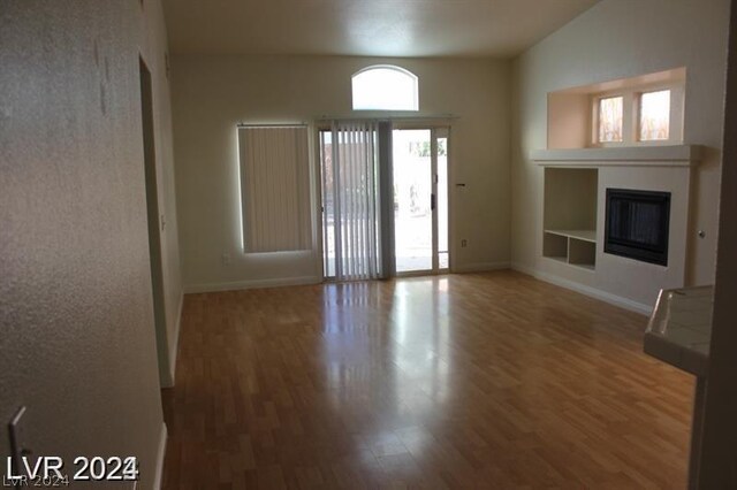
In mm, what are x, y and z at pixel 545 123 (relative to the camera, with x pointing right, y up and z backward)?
(2068, 1422, -7129)

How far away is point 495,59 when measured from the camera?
7844 mm

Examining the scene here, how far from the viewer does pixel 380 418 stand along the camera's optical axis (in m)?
3.46

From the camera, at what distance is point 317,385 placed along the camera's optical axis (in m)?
3.99

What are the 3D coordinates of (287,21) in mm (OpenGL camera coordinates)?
(-816, 2252, -6125)

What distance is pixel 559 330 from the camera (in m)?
5.23

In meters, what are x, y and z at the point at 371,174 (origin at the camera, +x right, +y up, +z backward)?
(0.04, 0.87, -7.45)

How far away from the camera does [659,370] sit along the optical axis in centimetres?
416

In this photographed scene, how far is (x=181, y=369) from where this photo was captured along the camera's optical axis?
4.38 m

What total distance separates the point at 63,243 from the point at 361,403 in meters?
2.72

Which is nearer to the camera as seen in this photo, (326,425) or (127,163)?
(127,163)

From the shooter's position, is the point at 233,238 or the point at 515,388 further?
the point at 233,238

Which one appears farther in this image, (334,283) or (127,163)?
(334,283)

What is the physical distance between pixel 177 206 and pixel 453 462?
16.4ft

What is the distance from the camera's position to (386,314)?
584 cm

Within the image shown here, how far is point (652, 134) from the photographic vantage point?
6145mm

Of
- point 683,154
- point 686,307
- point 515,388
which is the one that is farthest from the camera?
point 683,154

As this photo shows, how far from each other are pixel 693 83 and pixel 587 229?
8.62 feet

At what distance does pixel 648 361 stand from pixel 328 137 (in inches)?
175

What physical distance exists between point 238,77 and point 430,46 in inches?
88.6

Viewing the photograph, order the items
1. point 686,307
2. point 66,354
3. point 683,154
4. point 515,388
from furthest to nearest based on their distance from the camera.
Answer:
1. point 683,154
2. point 515,388
3. point 686,307
4. point 66,354

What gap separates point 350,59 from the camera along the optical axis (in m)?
7.31

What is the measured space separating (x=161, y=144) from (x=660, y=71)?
170 inches
